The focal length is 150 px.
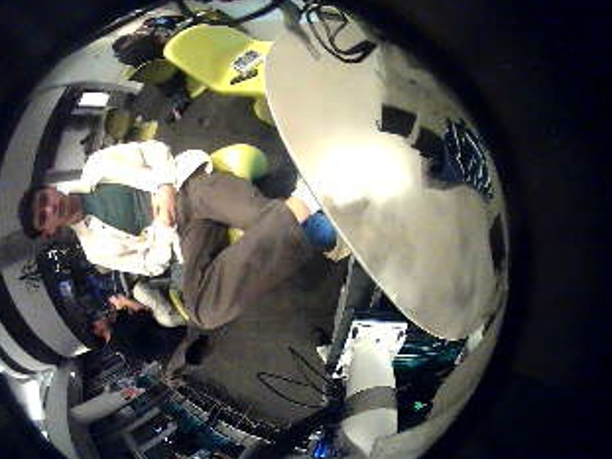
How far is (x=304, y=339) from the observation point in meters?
1.057

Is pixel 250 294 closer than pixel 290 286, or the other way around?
pixel 250 294

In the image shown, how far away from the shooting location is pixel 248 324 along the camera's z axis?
3.657ft

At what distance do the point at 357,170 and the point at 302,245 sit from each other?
7.56 inches

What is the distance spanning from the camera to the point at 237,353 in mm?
1140

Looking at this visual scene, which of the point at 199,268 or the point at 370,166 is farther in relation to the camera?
the point at 199,268

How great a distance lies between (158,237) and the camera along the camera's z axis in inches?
14.46

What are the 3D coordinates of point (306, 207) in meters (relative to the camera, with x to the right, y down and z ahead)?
(0.001, -0.050, 0.353)

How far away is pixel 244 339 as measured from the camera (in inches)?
44.22

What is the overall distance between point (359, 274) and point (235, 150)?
696 millimetres

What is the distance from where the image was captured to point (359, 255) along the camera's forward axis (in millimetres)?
210

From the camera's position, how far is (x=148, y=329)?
42.3 cm

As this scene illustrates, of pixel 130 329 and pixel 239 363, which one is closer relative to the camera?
pixel 130 329

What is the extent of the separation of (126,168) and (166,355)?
3.783 ft

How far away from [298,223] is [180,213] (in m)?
0.434

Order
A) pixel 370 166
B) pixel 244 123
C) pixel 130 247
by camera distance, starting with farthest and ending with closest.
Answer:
pixel 244 123 → pixel 130 247 → pixel 370 166

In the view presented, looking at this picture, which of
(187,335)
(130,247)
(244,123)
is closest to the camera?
(130,247)

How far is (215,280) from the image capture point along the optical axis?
28.5cm

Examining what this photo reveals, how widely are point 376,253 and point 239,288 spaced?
0.281 m

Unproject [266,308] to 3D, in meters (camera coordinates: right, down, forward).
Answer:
(-0.294, 0.660, 1.096)

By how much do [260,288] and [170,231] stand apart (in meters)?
0.434

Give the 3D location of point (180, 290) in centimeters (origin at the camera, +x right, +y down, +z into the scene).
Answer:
(-88.6, 43.6, 73.5)

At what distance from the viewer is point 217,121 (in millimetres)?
1070
